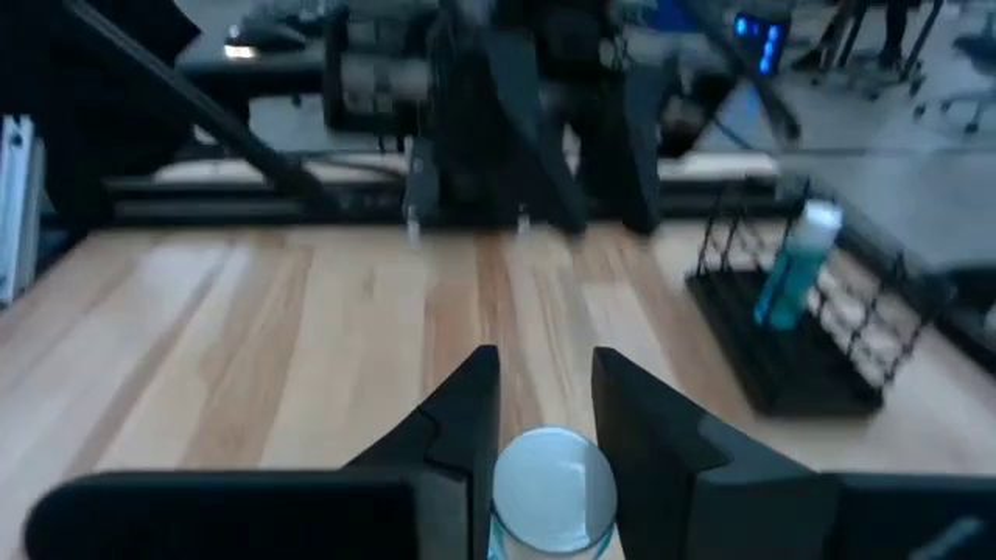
- So how far away from us is the white cap at <554, 483> in this picture (cm)?
- Around 8.4 cm
- So how far away from us is the small bottle at <783, 301> in this picture (cm)?
- Around 35.6 cm
- so is the small bottle at <783, 301> left of the tool tip or what
(Y/N)
- N
